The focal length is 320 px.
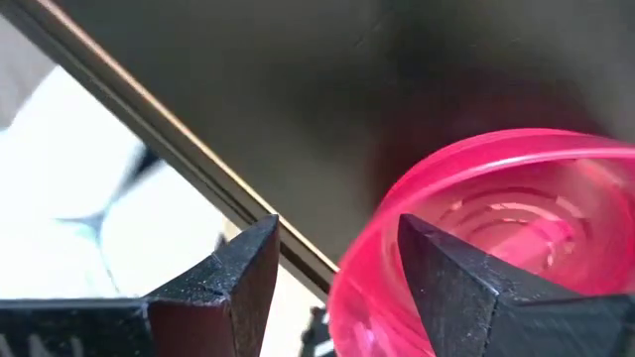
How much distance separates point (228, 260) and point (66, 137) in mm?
521

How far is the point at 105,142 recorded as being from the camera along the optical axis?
1.583ft

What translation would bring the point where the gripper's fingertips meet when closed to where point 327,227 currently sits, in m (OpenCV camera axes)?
(-0.006, 0.003, 0.033)

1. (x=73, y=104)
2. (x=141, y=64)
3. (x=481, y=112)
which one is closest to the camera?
(x=481, y=112)

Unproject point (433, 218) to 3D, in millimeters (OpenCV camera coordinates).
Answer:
(46, 16, 126)

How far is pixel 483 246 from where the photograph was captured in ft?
0.425

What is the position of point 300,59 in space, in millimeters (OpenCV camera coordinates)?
(-6, -42, 113)

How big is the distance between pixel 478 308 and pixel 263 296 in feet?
0.168

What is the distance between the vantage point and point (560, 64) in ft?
0.309

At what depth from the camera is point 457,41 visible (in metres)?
0.098

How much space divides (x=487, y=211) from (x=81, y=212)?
0.590m

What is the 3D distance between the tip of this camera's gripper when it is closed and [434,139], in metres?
0.045

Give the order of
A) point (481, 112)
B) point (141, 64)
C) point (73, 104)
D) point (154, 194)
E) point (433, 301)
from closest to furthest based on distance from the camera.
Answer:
point (433, 301), point (481, 112), point (141, 64), point (73, 104), point (154, 194)

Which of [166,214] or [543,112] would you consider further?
[166,214]

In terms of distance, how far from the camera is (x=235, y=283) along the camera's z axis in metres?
0.064

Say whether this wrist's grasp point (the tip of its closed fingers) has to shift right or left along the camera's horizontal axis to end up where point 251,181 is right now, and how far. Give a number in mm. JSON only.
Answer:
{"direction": "left", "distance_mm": 39}

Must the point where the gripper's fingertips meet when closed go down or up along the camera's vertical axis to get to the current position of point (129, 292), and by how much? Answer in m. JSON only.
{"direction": "down", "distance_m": 0.170}

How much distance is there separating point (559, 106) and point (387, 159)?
2.19 inches

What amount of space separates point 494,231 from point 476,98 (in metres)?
0.055

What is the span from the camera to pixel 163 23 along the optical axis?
0.392 ft

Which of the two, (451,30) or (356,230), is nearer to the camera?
(451,30)

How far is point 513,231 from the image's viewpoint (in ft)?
0.407

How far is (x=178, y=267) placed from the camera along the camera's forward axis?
55.6cm

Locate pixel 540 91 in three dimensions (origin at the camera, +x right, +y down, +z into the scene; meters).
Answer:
(0.069, -0.027, 0.098)

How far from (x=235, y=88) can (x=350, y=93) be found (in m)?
0.045

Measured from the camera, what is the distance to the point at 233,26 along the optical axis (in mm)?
113
